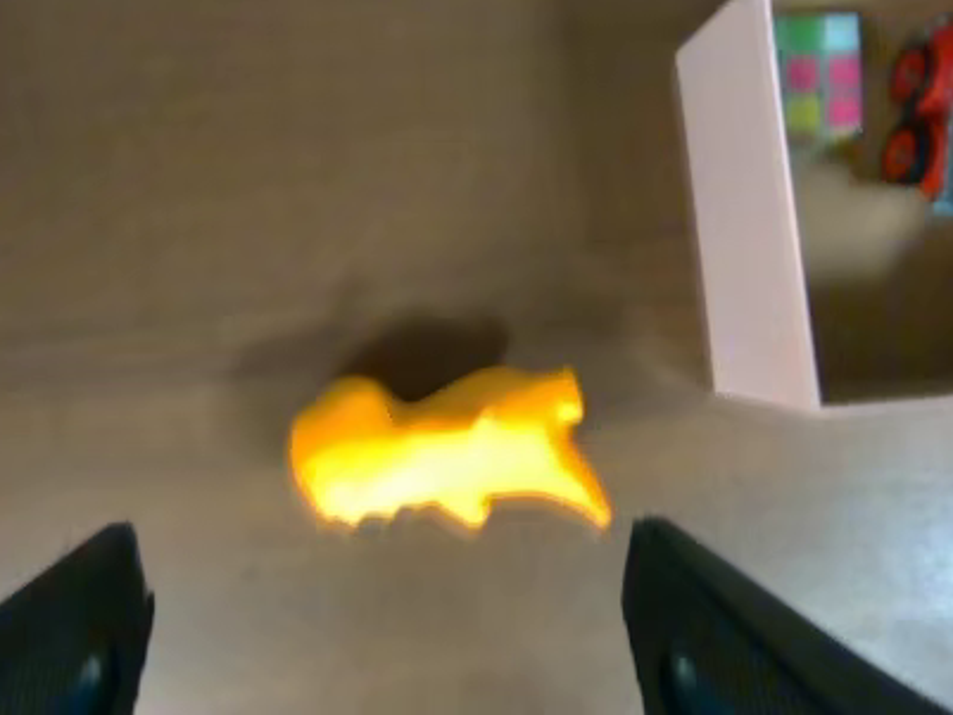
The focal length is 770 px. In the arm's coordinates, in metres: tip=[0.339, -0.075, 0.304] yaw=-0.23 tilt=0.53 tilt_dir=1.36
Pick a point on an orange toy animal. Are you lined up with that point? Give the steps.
Orange toy animal: pixel (464, 450)
Spot straight below the gripper: (398, 403)
Gap right in the picture: about 0.029 m
Gap up in the picture: about -0.019 m
Picture right, in the arm's axes = (cos(yaw), sin(yaw)) = (cos(-0.23), sin(-0.23)) = (0.974, -0.228)
Picture up, in the arm's axes = (-sin(yaw), cos(yaw)) = (0.228, 0.974)
Move = gap right * picture right + gap up * picture up = 0.029 * (0.974, -0.228) + (-0.019) * (0.228, 0.974) = (0.024, -0.025) m
New position = tip + move = (0.339, -0.075) + (0.024, -0.025) = (0.363, -0.100) m
Distance to move = sqrt(0.024^2 + (-0.025)^2) = 0.035 m
Lined up (within 0.02 m)? 0.035 >= 0.02, so no
